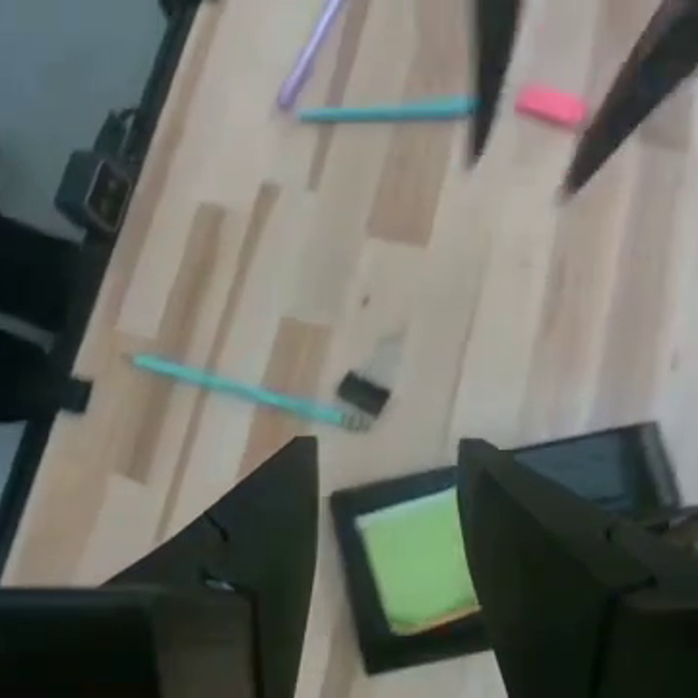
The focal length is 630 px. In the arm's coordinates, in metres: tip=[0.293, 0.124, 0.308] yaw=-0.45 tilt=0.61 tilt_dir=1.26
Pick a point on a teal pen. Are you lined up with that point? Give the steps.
Teal pen: pixel (148, 361)
Going straight down, the gripper lands at: (394, 498)
Offset right in the picture ≈ -0.175 m
Offset up in the picture ≈ 0.098 m
Picture right, in the arm's axes = (cos(yaw), sin(yaw)) = (cos(-0.45), sin(-0.45)) = (0.900, -0.435)
Picture up, in the arm's axes = (-sin(yaw), cos(yaw)) = (0.435, 0.900)
Move = offset right × picture right + offset up × picture up = -0.175 × (0.900, -0.435) + 0.098 × (0.435, 0.900) = (-0.115, 0.164) m
New position = tip + move = (0.293, 0.124) + (-0.115, 0.164) = (0.178, 0.288) m
Distance to move = √((-0.115)² + 0.164²) = 0.200 m
Lined up (within 0.02 m)? 0.200 ≥ 0.02, so no
